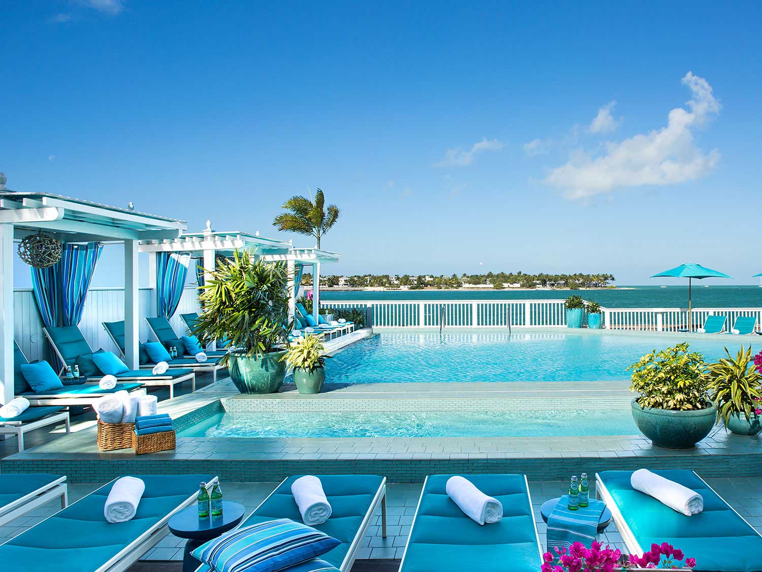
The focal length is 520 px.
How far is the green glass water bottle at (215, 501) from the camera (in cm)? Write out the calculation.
Opposite edges: (216, 481), (217, 516)
Real size ≈ 17.5 cm
Size in the image = √((217 − 216)² + (516 − 481)²) = 35 px
Distance = focal length × real size ÷ size in the image = 520 × 17.5 ÷ 35 = 260.0 cm
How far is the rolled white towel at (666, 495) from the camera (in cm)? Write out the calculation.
Opposite edges: (631, 474), (703, 510)
Real size ≈ 42.4 cm
Size in the image = √((703 − 631)² + (510 − 474)²) = 80 px
Distance = focal length × real size ÷ size in the image = 520 × 42.4 ÷ 80 = 275.6 cm
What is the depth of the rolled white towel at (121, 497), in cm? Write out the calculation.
Opposite edges: (131, 476), (114, 523)
Real size ≈ 26.4 cm
Size in the image = √((131 − 114)² + (523 − 476)²) = 50 px
Distance = focal length × real size ÷ size in the image = 520 × 26.4 ÷ 50 = 274.6 cm
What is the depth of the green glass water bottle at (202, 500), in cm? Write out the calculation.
Opposite edges: (202, 482), (203, 518)
Real size ≈ 18.2 cm
Size in the image = √((203 − 202)² + (518 − 482)²) = 36 px
Distance = focal length × real size ÷ size in the image = 520 × 18.2 ÷ 36 = 262.9 cm
